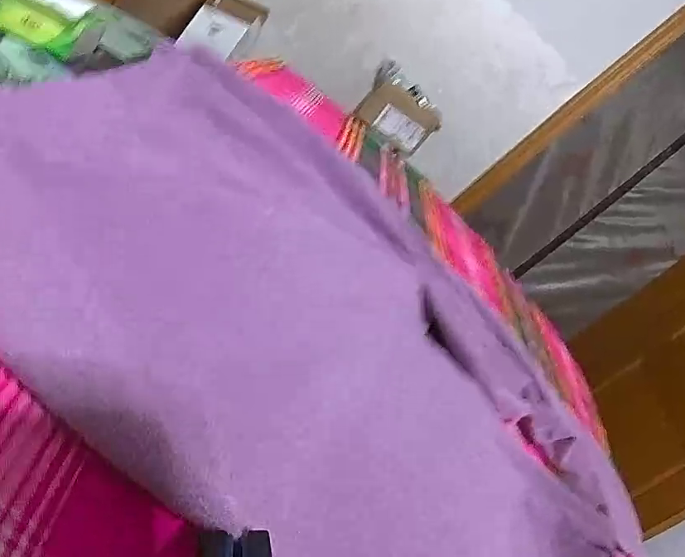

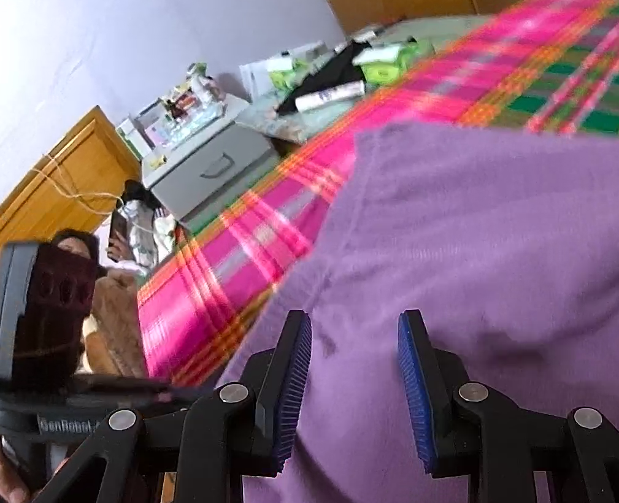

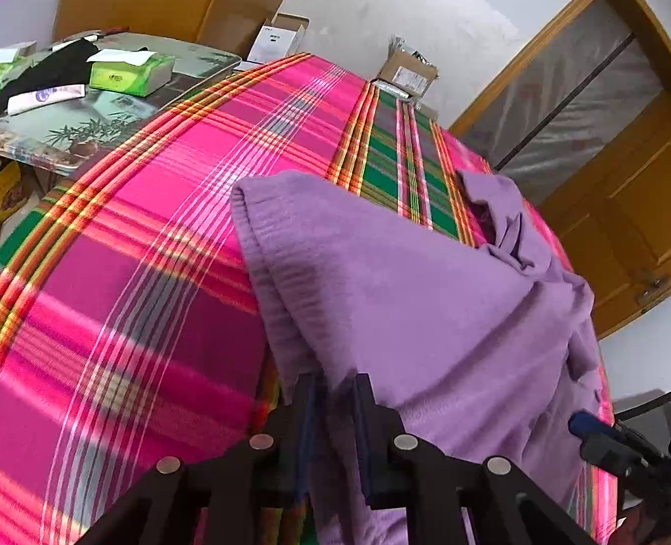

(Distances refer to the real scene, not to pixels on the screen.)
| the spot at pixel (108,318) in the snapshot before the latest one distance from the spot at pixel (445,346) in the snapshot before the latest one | 81.1 cm |
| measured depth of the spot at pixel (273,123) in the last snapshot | 24.7 cm |
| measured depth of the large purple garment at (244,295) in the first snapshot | 19.3 cm |
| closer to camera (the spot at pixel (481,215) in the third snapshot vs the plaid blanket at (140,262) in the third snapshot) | the plaid blanket at (140,262) in the third snapshot |
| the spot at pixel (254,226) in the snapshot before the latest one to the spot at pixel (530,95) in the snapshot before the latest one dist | 28.2 cm |
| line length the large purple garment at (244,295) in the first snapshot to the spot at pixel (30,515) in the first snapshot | 11.7 cm |
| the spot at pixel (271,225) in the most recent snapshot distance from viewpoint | 15.7 cm |
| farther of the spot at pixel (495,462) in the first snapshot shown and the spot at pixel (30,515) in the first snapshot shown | the spot at pixel (495,462) in the first snapshot shown |
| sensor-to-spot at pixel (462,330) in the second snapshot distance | 15.9 cm |
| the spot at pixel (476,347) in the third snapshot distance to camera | 18.0 cm |
